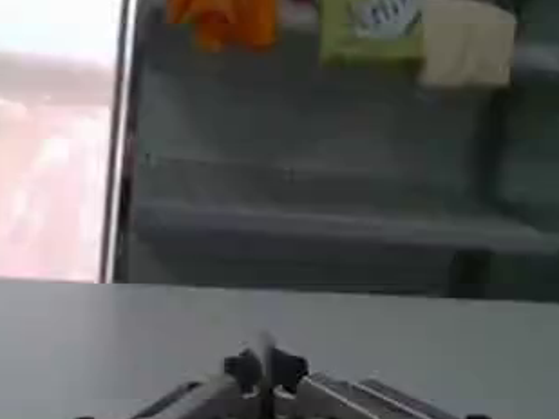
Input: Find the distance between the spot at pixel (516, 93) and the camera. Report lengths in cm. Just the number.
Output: 149.0
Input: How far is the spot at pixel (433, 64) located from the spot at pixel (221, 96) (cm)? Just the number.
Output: 50.1
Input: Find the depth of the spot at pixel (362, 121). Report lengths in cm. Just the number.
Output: 150.2
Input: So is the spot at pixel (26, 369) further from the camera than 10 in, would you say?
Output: Yes.
